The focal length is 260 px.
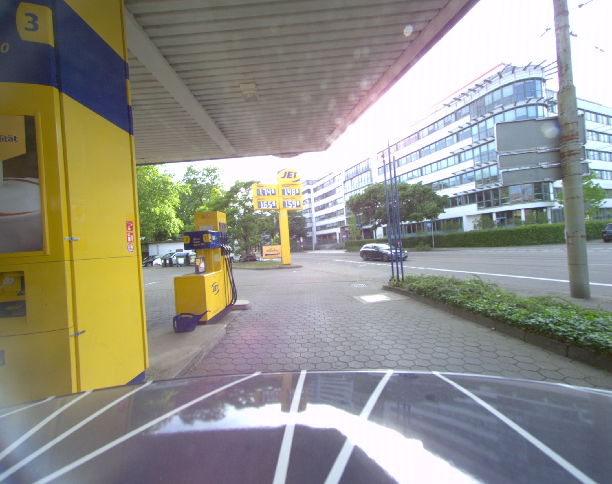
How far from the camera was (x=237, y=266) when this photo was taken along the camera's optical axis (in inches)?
861

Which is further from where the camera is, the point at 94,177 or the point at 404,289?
the point at 404,289

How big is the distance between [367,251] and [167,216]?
29.1m

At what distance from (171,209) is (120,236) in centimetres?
3822

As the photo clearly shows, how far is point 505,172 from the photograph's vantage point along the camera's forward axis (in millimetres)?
6302

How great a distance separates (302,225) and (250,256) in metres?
41.0

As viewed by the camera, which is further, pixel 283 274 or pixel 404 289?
pixel 283 274

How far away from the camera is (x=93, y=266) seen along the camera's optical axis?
2207mm

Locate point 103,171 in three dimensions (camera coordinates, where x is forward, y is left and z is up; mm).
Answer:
(2403, 1902, 657)

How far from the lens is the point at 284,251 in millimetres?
20826

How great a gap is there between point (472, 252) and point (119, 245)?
89.6 ft

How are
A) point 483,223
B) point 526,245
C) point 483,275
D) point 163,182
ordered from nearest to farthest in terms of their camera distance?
1. point 483,275
2. point 526,245
3. point 483,223
4. point 163,182

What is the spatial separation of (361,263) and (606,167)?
170 feet

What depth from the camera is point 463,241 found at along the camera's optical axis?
2920 centimetres

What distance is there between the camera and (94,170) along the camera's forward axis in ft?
7.54

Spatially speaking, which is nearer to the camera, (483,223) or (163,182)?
(483,223)

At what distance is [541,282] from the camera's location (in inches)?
357

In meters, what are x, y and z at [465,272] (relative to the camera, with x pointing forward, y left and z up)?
(12.51, -7.77, -1.47)

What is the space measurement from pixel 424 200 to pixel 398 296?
26702 millimetres

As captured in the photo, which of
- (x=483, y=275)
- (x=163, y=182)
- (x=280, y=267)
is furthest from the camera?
(x=163, y=182)

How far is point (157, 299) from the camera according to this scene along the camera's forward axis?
371 inches

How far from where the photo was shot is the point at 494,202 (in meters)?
33.6

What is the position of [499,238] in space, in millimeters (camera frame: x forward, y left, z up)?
(25725, -19397, 373)
